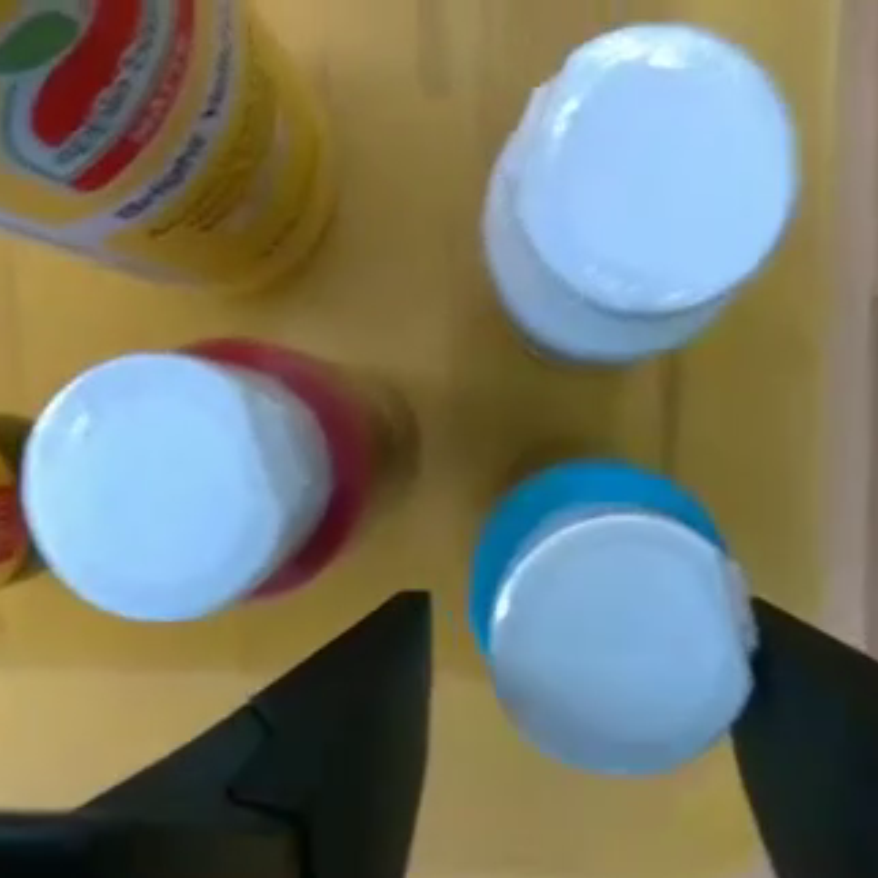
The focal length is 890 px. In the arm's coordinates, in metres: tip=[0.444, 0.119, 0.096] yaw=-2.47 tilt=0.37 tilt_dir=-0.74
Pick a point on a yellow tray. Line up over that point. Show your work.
Yellow tray: at (64, 693)
Going straight down, the gripper lands at: (583, 652)
Gap right in the picture ≈ -0.112 m
Gap up in the picture ≈ -0.023 m
Picture right, in the arm's axes = (cos(yaw), sin(yaw)) = (cos(-2.47), sin(-2.47)) = (-0.783, -0.622)
Picture up, in the arm's axes = (-sin(yaw), cos(yaw)) = (0.622, -0.783)
Move = gap right * picture right + gap up * picture up = -0.112 * (-0.783, -0.622) + (-0.023) * (0.622, -0.783) = (0.073, 0.088) m
Goal = tip + move = (0.444, 0.119) + (0.073, 0.088) = (0.517, 0.207) m
Distance to move = sqrt(0.073^2 + 0.088^2) = 0.114 m
Lined up before moving (within 0.02 m)? 0.114 >= 0.02, so no
